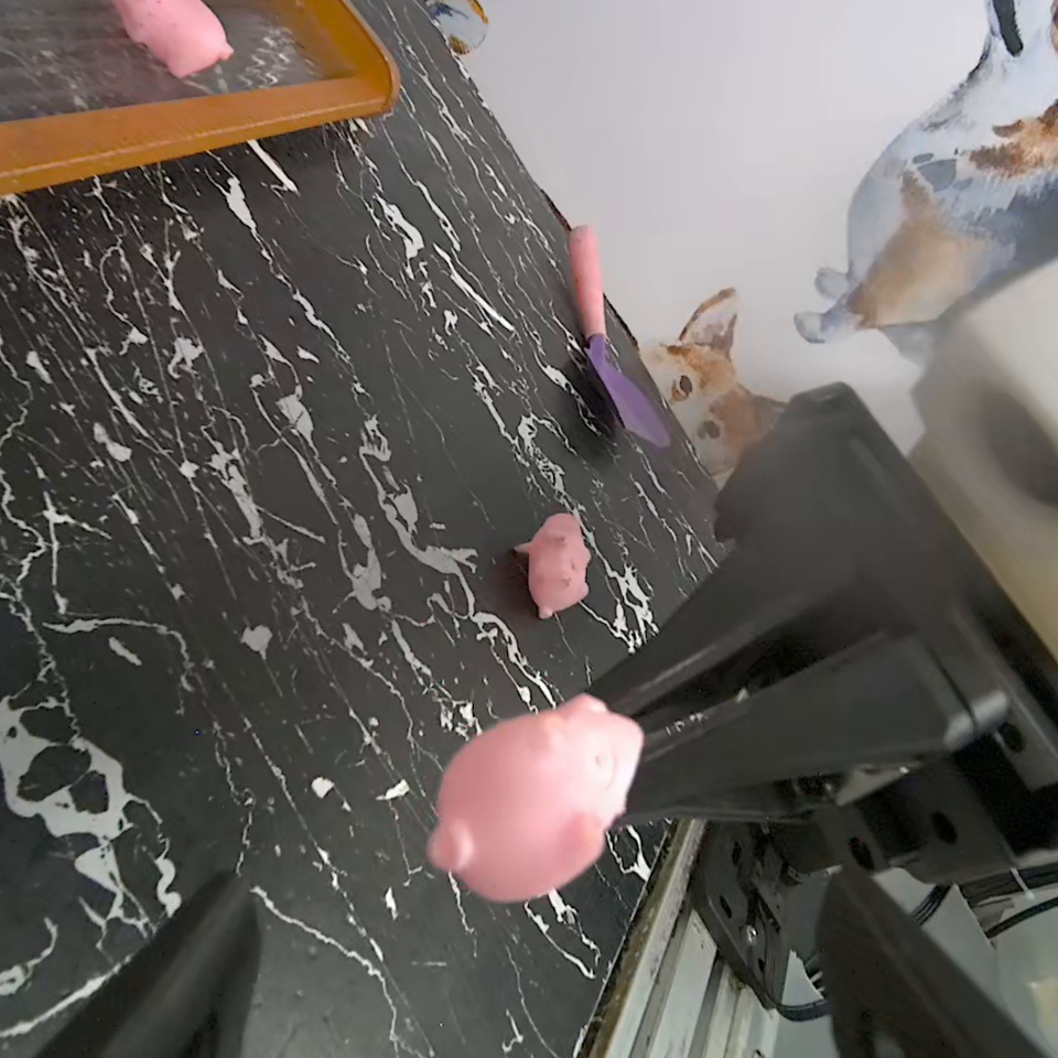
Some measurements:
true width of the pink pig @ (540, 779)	3 centimeters
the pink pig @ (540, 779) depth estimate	12 centimeters
